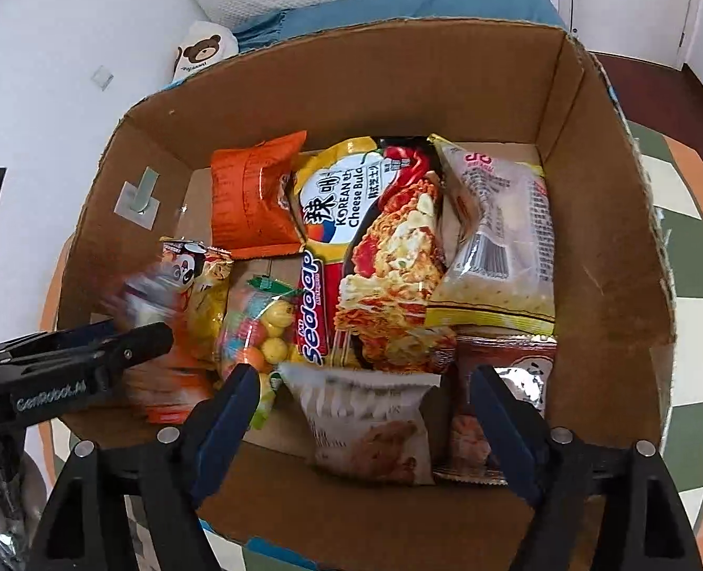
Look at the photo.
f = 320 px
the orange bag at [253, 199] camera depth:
21 cm.
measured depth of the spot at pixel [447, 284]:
15 cm.
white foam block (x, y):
No white foam block visible.
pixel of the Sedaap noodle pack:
[313, 304]
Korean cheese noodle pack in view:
Yes.
